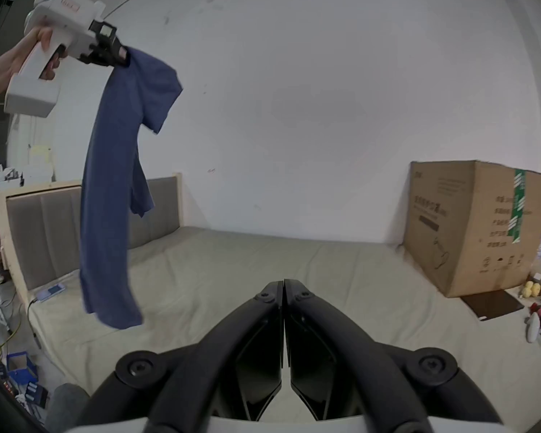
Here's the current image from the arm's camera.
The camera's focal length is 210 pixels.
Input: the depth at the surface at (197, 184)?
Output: 1.364 m
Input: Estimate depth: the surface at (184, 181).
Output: 1.385 m
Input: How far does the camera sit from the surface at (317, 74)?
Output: 0.991 m
